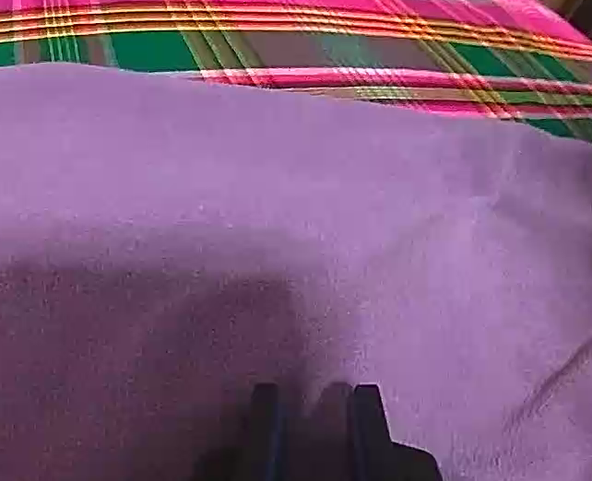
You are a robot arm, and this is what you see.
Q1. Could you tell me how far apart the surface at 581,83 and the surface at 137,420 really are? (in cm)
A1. 36.9

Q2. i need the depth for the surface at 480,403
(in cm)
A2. 14.0

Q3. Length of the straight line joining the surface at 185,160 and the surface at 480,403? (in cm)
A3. 10.9

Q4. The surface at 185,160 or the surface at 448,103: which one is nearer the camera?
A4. surface at 185,160

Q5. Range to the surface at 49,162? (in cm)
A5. 14.8

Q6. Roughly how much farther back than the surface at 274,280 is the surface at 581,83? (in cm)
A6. 20.6

